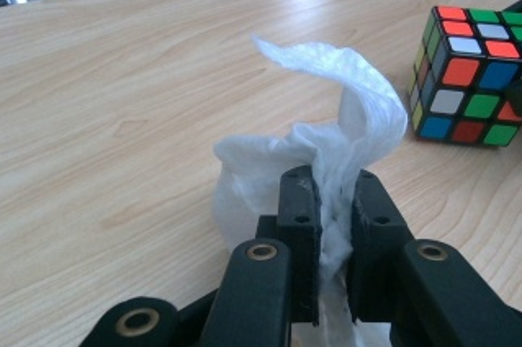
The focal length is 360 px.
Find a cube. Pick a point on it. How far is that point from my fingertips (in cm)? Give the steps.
Where the fingertips would meet: pixel (323, 208), depth: about 11.4 cm
Cube: pixel (485, 49), depth: about 17.7 cm
Ahead = object depth - fingertip depth = 17.7 - 11.4 = 6.3 cm
Right of the fingertips: about 8.7 cm
Down from the fingertips: about -7.5 cm
Straight-line distance = sqrt(ahead^2 + right^2 + down^2) = sqrt(6.3^2 + 8.7^2 + (-7.5)^2) = 13.1 cm
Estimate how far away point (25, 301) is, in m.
0.145
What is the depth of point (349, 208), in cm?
9.3
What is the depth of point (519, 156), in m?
0.218
